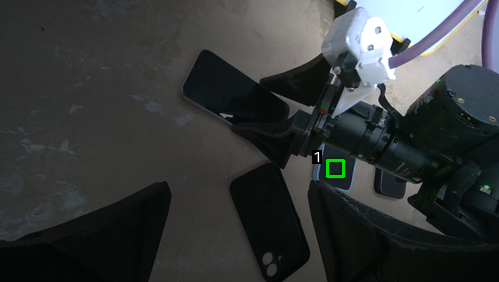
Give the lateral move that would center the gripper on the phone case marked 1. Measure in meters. 0.134 m to the right
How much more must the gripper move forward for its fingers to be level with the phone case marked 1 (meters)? 0.152 m
